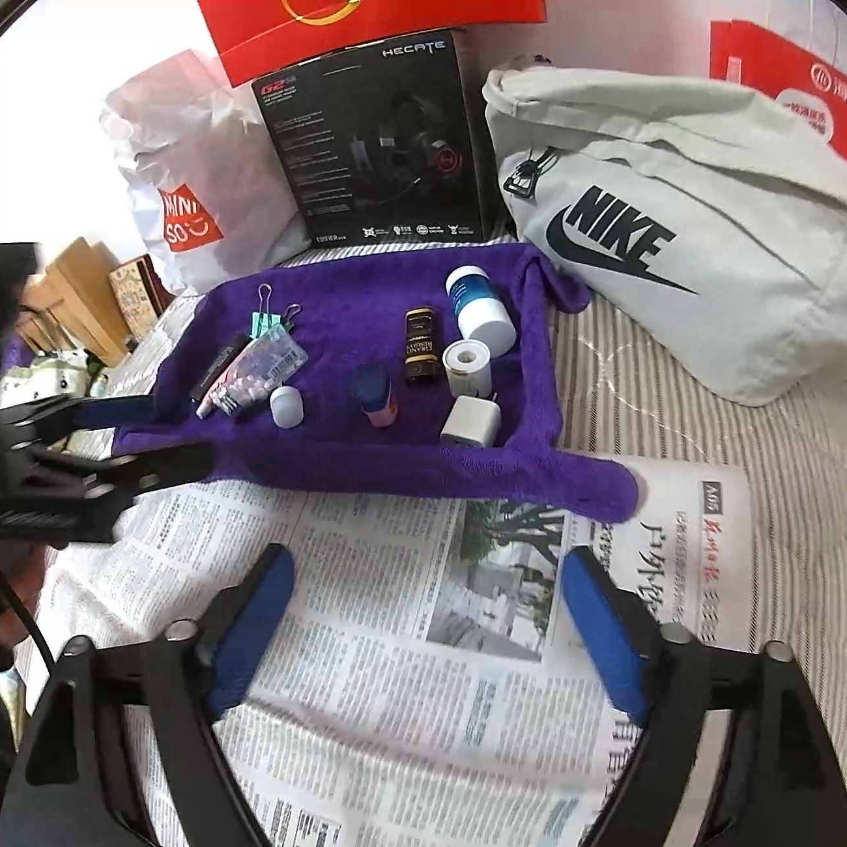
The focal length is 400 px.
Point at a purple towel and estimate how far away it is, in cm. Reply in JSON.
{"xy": [356, 301], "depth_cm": 34.7}
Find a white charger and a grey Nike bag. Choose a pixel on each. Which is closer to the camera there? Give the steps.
White charger: at (472, 425), depth ≈ 22.0 cm
Grey Nike bag: at (693, 201), depth ≈ 17.3 cm
Comparison: 17.3 < 22.0
Closer to the camera: grey Nike bag
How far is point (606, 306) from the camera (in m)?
0.298
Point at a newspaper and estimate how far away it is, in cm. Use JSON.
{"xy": [425, 701], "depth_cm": 16.8}
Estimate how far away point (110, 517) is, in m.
0.111
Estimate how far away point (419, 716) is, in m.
0.164
